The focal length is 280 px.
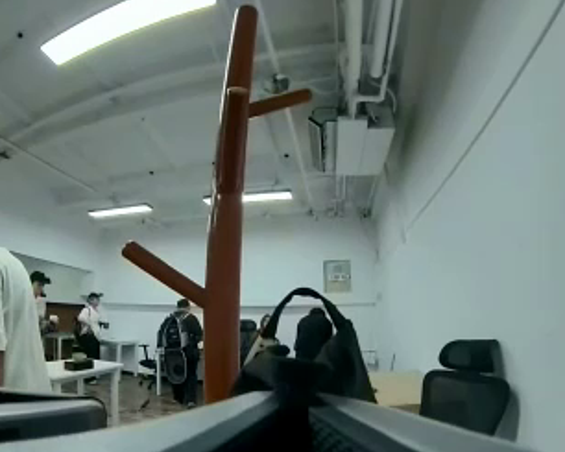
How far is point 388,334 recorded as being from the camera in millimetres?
3594

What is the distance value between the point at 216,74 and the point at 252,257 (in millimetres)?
3281

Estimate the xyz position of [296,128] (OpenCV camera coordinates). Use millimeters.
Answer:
(159, -1163, 3241)

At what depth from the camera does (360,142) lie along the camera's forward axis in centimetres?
268.8

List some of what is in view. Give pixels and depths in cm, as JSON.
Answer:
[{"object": "office chair", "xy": [469, 390], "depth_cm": 99.0}]

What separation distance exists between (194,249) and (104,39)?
159.84 inches

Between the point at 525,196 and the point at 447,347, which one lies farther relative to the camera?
the point at 447,347

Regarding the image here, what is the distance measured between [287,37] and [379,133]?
49.02 inches

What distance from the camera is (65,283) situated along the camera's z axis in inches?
188.06

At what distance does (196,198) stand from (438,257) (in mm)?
4026

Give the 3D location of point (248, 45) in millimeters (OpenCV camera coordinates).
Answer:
(-45, -234, 331)

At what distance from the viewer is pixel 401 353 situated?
2.860 meters

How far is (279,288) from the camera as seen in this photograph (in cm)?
487.9

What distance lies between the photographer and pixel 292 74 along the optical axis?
255.4 centimetres

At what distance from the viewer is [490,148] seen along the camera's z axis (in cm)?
120.1

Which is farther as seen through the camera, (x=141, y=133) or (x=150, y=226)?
(x=150, y=226)

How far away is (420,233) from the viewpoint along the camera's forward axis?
2.414 meters

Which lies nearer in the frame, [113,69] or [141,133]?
[113,69]
